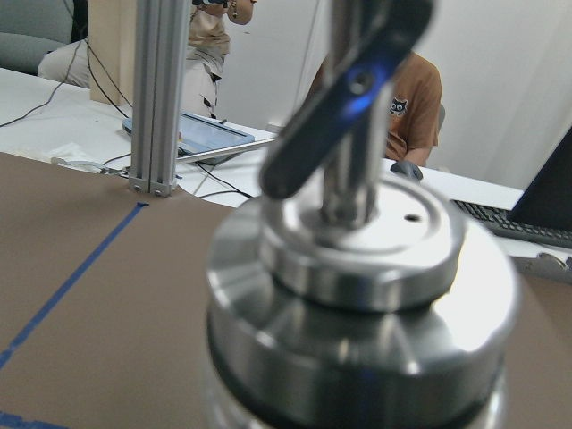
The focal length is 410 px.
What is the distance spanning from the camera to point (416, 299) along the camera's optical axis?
127 millimetres

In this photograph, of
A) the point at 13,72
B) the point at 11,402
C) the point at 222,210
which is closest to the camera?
the point at 11,402

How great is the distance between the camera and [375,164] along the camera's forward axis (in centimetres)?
13.0

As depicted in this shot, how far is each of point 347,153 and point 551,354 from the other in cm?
52.4

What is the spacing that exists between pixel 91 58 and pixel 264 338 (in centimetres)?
129.5

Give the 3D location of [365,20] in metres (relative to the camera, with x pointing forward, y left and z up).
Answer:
(0.104, -0.020, 0.049)

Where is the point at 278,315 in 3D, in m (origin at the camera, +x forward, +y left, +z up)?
(0.128, 0.003, -0.032)

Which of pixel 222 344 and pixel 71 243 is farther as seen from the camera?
pixel 71 243

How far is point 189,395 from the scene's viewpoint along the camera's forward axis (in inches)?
14.57

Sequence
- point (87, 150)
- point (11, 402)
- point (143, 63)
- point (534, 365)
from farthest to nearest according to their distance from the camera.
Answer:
point (87, 150), point (143, 63), point (534, 365), point (11, 402)

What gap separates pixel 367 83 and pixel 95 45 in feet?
4.214

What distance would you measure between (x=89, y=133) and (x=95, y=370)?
806 mm

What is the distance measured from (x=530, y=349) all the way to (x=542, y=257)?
0.354 meters

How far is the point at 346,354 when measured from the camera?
0.393 feet

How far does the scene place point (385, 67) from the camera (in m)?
0.108

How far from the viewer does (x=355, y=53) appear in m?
0.107

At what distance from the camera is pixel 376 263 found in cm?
12.5

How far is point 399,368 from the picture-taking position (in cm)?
11.7

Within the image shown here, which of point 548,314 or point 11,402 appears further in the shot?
point 548,314

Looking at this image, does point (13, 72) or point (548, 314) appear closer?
point (548, 314)

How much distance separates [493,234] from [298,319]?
38.19 inches

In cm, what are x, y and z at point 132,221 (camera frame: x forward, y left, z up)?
(57.9, 21.6, -1.1)

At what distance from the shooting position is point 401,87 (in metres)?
1.498
